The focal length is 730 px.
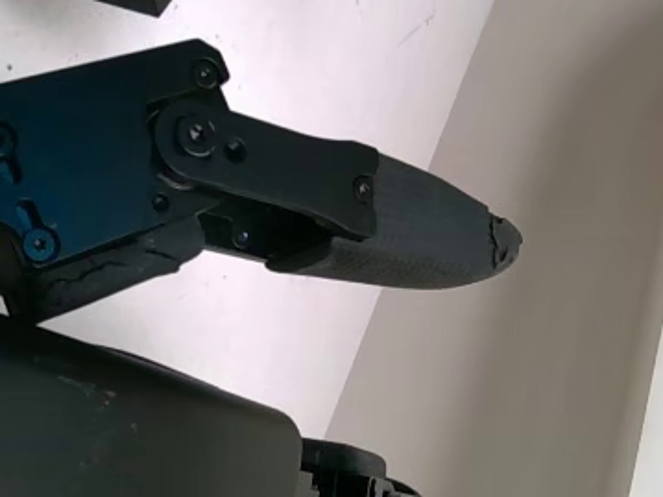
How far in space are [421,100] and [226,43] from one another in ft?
1.298

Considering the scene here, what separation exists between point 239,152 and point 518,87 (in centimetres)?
107.7

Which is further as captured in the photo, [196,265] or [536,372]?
[536,372]

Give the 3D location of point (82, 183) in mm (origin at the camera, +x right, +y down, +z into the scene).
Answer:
(-28, -7, 80)

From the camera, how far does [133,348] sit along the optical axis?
31.3cm

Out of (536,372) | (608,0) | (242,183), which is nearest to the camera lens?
(242,183)

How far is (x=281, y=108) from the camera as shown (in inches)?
15.47

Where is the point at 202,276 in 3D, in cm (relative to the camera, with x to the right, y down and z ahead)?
(-6.4, 1.3, 35.4)

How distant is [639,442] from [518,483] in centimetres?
22.2

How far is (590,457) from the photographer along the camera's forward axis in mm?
879

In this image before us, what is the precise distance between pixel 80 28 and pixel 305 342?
35.7cm

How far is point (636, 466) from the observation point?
0.683 metres

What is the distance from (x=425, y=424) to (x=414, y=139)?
15.36 inches

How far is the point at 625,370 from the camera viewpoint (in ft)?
3.001

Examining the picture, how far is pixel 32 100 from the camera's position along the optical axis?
3.05 inches

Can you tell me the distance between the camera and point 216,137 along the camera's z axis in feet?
0.293

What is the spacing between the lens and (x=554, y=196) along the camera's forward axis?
3.384 ft

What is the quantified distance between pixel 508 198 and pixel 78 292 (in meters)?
0.995

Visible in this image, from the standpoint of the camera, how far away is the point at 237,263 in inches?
15.35

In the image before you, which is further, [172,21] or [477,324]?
[477,324]

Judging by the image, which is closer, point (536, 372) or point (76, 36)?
point (76, 36)

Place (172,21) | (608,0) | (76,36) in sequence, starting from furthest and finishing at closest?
1. (608,0)
2. (172,21)
3. (76,36)

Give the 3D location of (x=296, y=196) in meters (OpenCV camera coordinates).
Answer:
(-0.005, -0.007, 0.096)
